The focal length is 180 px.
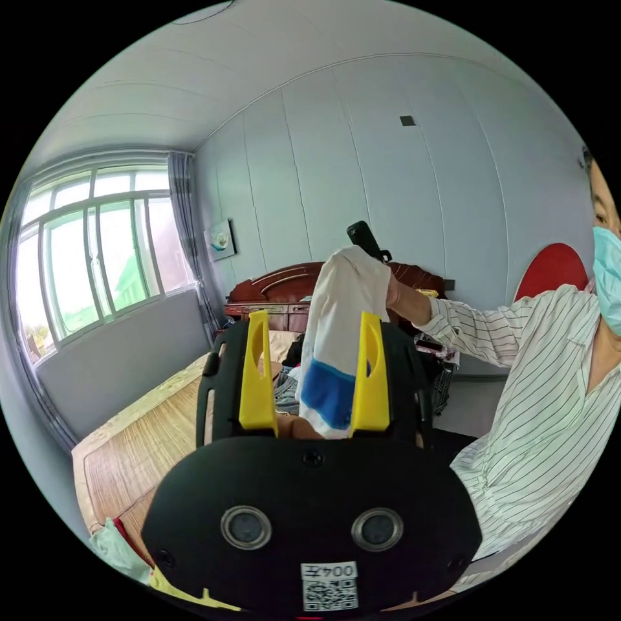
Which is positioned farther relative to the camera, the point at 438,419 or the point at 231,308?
the point at 231,308

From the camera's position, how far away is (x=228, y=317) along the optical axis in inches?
101.82

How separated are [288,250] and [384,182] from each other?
1.170 metres

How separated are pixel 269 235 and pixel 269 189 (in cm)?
54.1

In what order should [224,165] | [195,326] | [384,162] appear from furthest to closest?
[195,326], [224,165], [384,162]

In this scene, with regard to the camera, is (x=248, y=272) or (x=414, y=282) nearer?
(x=414, y=282)

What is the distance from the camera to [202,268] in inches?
95.52

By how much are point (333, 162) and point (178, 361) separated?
3.059 metres

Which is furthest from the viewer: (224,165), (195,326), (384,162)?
(195,326)

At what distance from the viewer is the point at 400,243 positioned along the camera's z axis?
4.506 feet

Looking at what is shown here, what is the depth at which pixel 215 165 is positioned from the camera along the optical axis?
1.857 metres

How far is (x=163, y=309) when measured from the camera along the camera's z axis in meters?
1.989

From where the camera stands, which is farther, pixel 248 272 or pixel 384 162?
pixel 248 272

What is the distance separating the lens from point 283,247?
6.187ft

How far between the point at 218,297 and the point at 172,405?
1919 mm

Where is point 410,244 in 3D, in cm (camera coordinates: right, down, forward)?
(81.4, -59.0, 133.9)

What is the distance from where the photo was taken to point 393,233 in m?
1.370

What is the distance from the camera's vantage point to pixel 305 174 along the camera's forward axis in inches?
58.98

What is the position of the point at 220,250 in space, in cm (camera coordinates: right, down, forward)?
(-130.6, -90.7, 228.2)

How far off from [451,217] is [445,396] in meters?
1.528

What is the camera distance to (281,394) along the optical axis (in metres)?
1.024

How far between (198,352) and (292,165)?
2.769 metres

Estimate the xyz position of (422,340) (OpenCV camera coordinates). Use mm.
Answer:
(844, 201, 1253)
